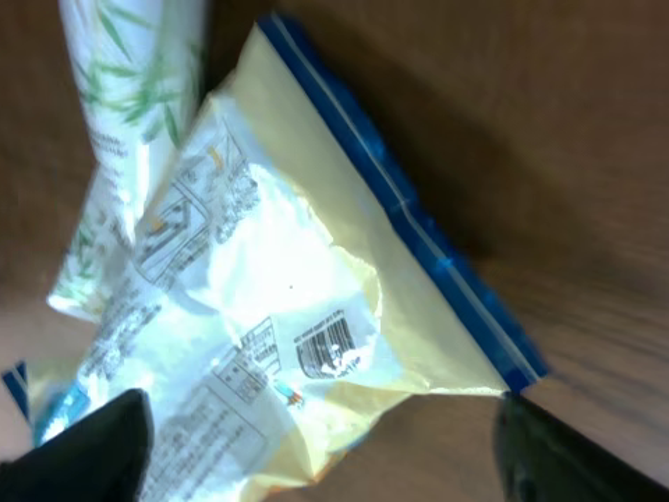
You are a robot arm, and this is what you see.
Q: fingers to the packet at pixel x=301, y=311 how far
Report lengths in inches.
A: 1.9 in away.
